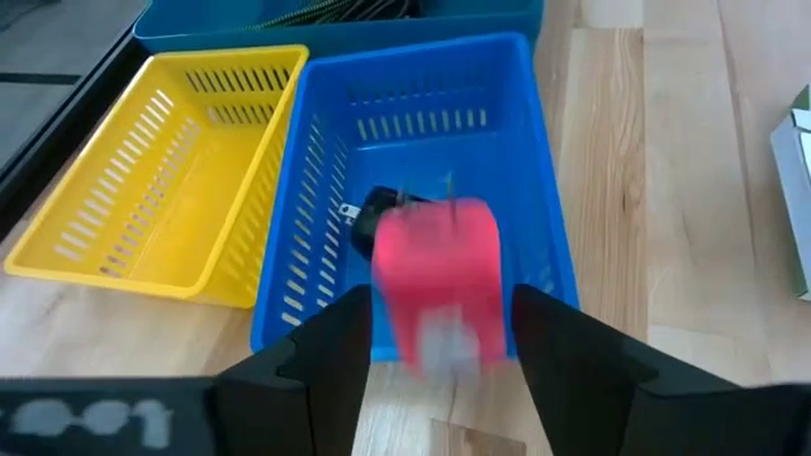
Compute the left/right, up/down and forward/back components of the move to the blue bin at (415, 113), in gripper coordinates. 0.3 inches left, 1.6 inches up, 5.9 inches forward.
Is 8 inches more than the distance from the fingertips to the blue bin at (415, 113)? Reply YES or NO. YES.
